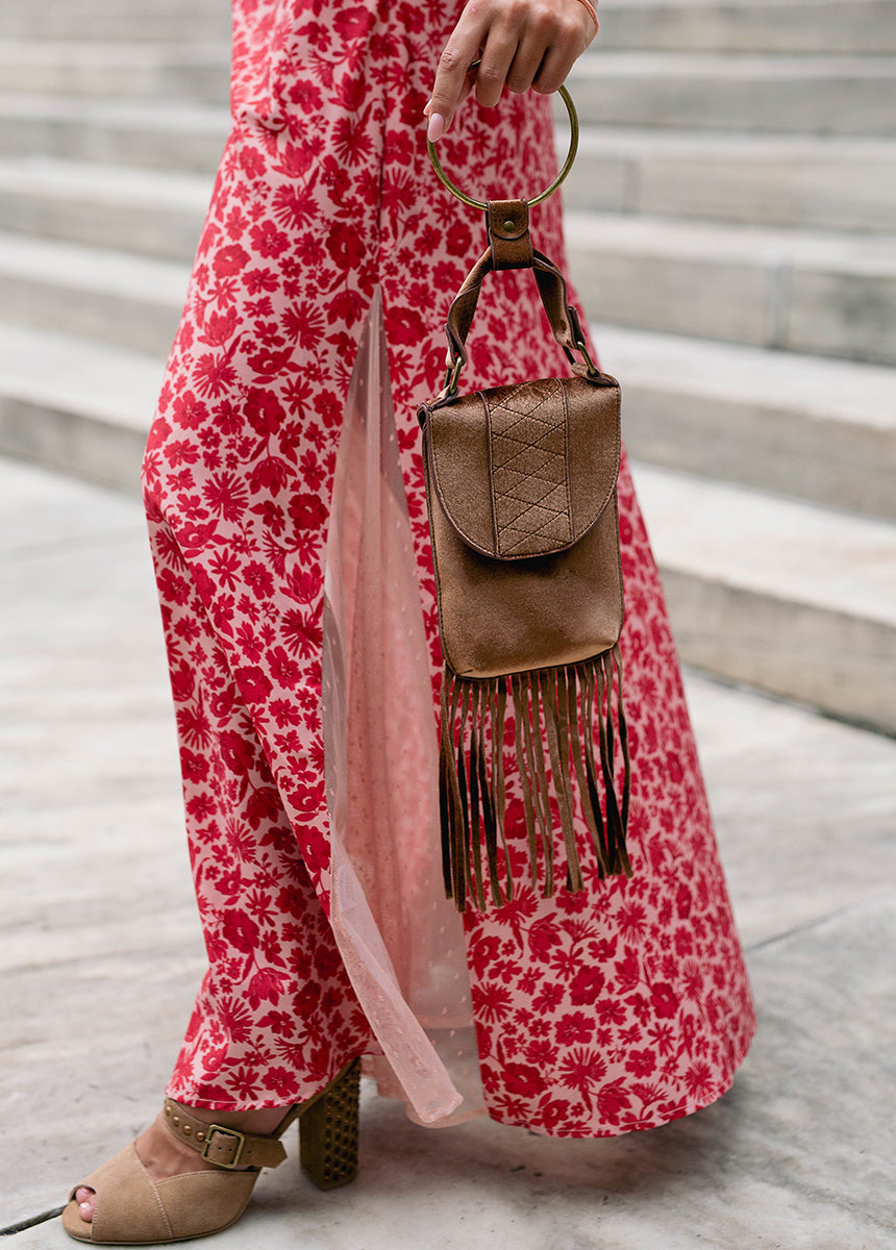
- How far is the suede fringe from me, looking through this camera in feet?
- 5.6 ft
- How far is the brown suede handbag from me, looking through this camera in feet?
- 5.4 ft
- How far is the surface at (878, 941) from me, looking through this camera in feet?
- 7.6 ft
- How far is the handbag flap from me, looking through this camera in feet?
- 5.4 ft
- How far is the sheer pink fabric panel from me, looking through this camera in feet?
- 5.9 ft
- How far is the surface at (376, 382) from me, looking through this camera in feet?
- 5.7 ft
- Between the surface at (391, 1011) and the surface at (849, 930), which is at greater depth?
- the surface at (849, 930)
- What is the Euclidean distance between the brown suede handbag at pixel (527, 595) and the handbag flap at pixel (526, 464) in feet?
- 0.3 ft
